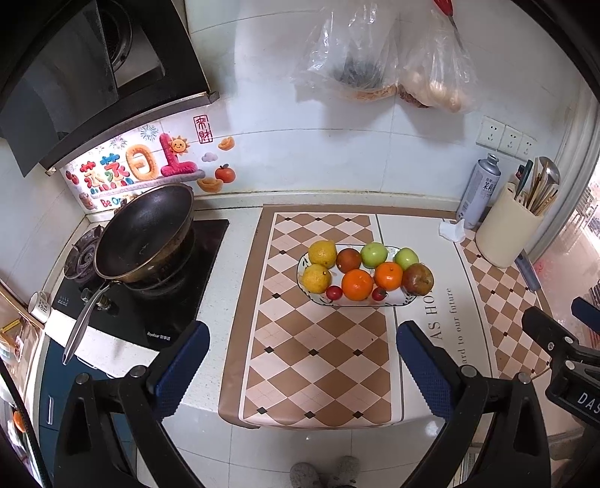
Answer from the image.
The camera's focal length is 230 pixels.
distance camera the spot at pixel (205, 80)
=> 0.326 metres
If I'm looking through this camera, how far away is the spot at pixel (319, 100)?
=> 0.442 metres
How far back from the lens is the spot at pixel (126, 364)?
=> 0.379 metres
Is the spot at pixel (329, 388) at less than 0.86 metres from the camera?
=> yes
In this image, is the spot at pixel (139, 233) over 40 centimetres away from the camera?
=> yes
